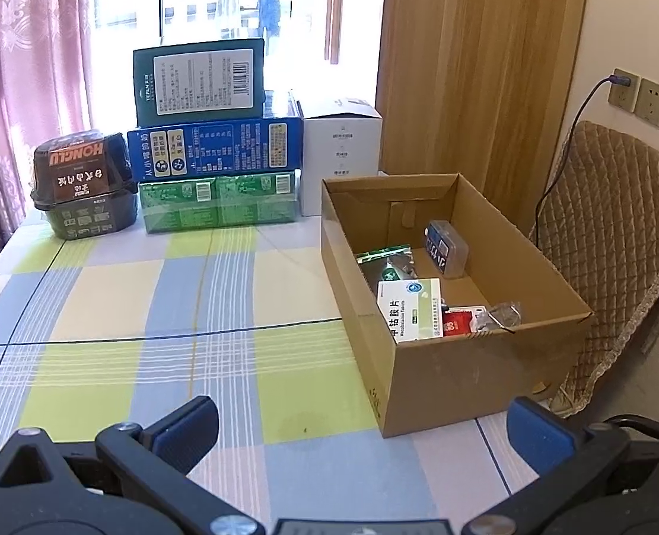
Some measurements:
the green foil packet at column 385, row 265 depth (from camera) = 569 millimetres
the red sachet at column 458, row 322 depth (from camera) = 488 millimetres
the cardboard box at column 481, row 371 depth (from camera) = 384 millimetres
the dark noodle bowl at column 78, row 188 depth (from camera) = 651 millimetres
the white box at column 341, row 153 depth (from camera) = 726 millimetres
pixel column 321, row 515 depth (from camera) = 345 millimetres
